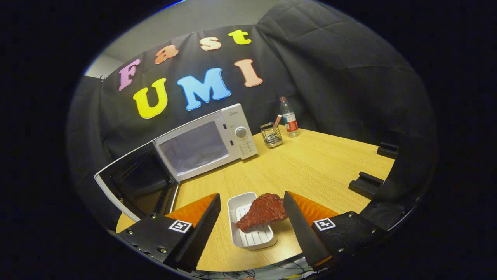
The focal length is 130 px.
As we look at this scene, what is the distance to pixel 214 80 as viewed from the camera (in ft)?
2.636

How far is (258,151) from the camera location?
0.559 metres

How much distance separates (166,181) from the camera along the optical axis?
1.325ft

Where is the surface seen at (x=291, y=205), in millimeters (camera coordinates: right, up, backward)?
(41, -72, -113)

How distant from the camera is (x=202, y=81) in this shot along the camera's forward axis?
776 mm

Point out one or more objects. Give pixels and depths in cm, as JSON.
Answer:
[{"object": "wooden table", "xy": [310, 163], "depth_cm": 35.6}, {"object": "microwave", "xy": [210, 142], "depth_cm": 58.5}]

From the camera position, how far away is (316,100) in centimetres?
73.6

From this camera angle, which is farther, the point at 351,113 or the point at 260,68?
the point at 260,68

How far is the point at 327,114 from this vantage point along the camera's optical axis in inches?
27.53

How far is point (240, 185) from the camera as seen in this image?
1.215ft

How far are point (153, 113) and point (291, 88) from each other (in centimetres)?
107.9

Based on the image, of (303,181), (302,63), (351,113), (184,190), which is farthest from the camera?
(302,63)

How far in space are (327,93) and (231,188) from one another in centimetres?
78.9

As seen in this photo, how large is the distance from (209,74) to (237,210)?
38.60 inches

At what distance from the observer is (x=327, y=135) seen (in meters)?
0.469

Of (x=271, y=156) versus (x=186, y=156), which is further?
(x=186, y=156)

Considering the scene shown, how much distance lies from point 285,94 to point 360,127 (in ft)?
2.114

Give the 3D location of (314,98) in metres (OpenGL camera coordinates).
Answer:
(0.430, 0.363, -0.739)
